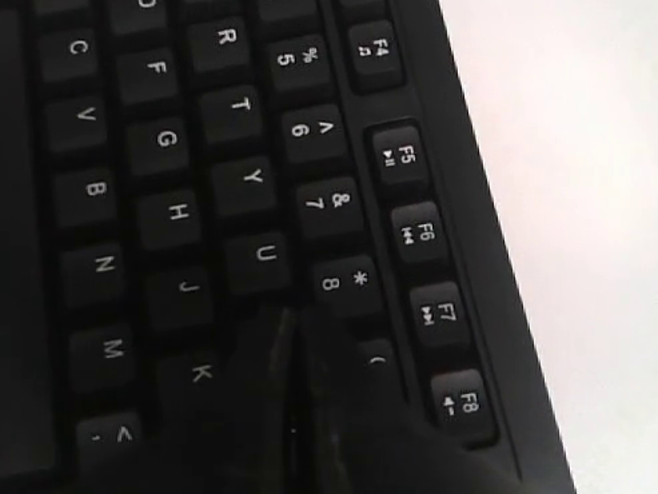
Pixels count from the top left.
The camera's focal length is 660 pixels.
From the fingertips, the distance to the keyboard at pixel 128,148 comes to 7.3 centimetres.
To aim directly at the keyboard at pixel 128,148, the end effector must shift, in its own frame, up.
